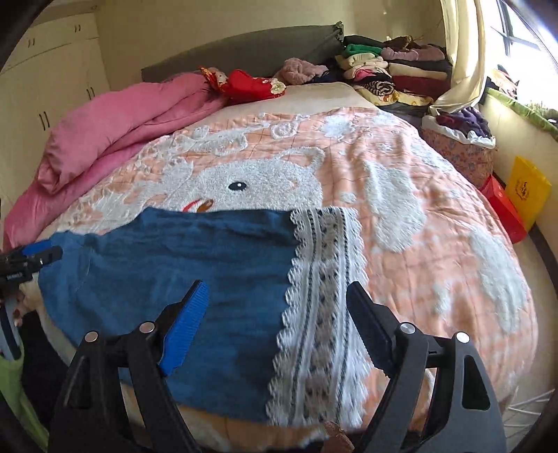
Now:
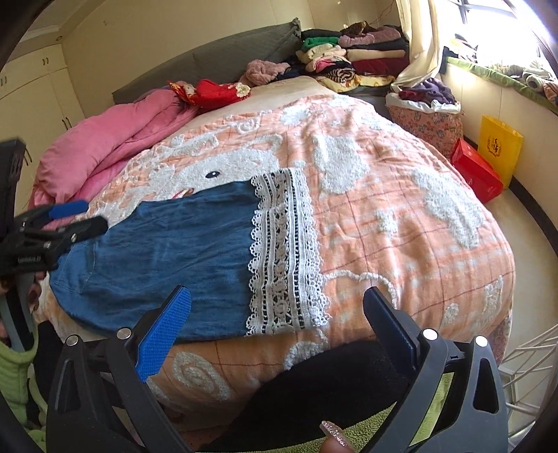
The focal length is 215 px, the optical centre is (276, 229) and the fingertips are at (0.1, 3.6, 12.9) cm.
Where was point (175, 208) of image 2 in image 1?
[187, 228]
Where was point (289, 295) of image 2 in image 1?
[330, 395]
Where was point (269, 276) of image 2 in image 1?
[303, 360]
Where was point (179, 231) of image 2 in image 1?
[190, 262]
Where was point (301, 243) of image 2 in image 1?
[352, 328]
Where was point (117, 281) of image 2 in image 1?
[109, 306]
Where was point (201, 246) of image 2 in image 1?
[216, 294]
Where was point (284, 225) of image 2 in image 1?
[331, 295]
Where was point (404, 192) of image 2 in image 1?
[461, 259]
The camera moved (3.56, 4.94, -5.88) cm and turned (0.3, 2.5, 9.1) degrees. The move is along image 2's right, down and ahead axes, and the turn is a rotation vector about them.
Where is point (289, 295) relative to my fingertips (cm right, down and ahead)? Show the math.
Match in image 1: (330, 395)
Lens distortion: too large to triangulate
Depth ≈ 16.2 cm
Right of the camera = (x − centre x) × depth / focal length = (289 − 276) × 16.2 / 215 = 1.0 cm
Down from the camera = (y − centre y) × depth / focal length = (295 − 229) × 16.2 / 215 = 5.0 cm
Offset = (right, down, depth) − fingertips = (1.0, 5.0, 16.2) − (0.1, 3.6, 12.9) = (0.9, 1.4, 3.3) cm
Between the fingers? no
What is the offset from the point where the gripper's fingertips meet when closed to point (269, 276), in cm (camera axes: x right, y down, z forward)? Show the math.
Match in image 1: (303, 360)
Lens distortion: too large to triangulate
Depth ≈ 18.9 cm
Right of the camera = (x − centre x) × depth / focal length = (269 − 276) × 18.9 / 215 = -0.6 cm
Down from the camera = (y − centre y) × depth / focal length = (276 − 229) × 18.9 / 215 = 4.1 cm
Offset = (right, down, depth) − fingertips = (-0.6, 4.1, 18.9) − (0.1, 3.6, 12.9) = (-0.7, 0.5, 6.0) cm
Between the fingers? no
